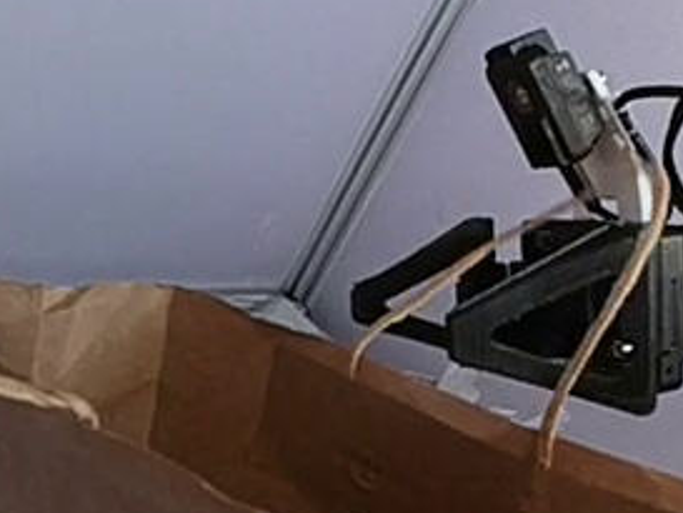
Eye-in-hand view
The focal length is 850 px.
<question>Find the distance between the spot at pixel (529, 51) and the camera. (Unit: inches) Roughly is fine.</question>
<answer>12 inches</answer>
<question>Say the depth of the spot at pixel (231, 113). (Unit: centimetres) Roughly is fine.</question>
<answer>90 centimetres</answer>
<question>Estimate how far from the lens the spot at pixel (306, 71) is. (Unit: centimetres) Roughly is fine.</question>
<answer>94 centimetres</answer>
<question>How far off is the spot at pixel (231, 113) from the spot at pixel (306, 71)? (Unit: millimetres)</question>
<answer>105 millimetres</answer>
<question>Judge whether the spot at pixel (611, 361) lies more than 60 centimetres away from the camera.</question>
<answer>No</answer>
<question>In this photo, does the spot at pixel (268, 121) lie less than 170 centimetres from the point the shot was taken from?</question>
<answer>Yes</answer>
